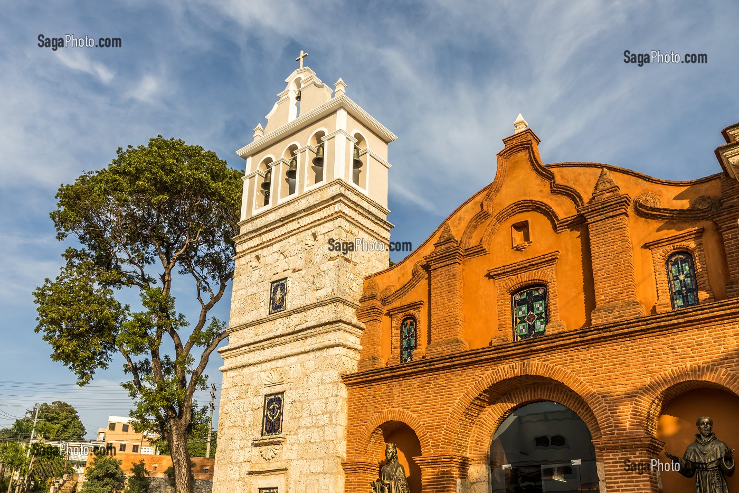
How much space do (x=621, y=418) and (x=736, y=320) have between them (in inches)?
90.8

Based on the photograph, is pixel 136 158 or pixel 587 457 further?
pixel 136 158

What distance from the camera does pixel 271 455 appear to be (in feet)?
48.4

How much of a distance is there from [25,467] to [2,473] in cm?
464

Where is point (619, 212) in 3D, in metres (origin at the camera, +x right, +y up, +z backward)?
(4.56, 0.63, -11.73)

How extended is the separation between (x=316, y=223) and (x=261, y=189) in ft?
11.1

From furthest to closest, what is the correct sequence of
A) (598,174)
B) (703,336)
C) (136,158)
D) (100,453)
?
(100,453), (136,158), (598,174), (703,336)

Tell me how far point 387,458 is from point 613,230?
6351 millimetres

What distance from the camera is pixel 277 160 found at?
60.5 ft

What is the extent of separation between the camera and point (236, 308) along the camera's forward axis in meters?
17.5

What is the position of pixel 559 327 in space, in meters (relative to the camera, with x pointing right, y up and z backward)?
(3.53, -1.51, -11.98)

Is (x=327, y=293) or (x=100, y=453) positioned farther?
(x=100, y=453)

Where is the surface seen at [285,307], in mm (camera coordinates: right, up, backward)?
(-2111, -1522, -16141)

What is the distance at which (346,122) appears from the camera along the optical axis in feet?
56.3

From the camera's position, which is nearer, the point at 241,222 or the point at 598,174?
the point at 598,174

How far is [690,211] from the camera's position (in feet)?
36.6

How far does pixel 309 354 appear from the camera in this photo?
15.0 metres

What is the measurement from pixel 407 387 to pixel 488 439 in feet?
6.35

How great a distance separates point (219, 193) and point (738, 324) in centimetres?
1755

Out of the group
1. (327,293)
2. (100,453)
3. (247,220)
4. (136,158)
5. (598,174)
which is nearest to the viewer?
(598,174)

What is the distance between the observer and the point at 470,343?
13.4 meters

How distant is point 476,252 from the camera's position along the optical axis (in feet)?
45.9

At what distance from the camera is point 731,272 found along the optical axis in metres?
10.3
